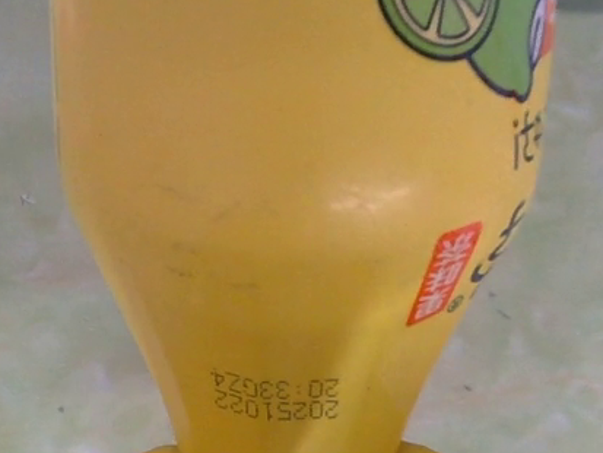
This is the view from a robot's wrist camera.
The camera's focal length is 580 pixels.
Which has the larger distance to the camera, the spot at (602,176) or the yellow squeeze bottle located at (248,176)?
The spot at (602,176) is the more distant one.
What distance is there between the yellow squeeze bottle located at (248,176) and the spot at (476,260)? Roughly is fine.
About 27 mm, straight-line.
Quick one: depth of the spot at (476,260)? Roughly is fine.
I'd estimate 63 mm.
Which sits closer to the camera, the spot at (589,165) or the spot at (184,155), in this frame?
The spot at (184,155) sits closer.
If I'm looking through this camera, how far away is the spot at (484,250)? Roughly is fine.
Maybe 62 mm.
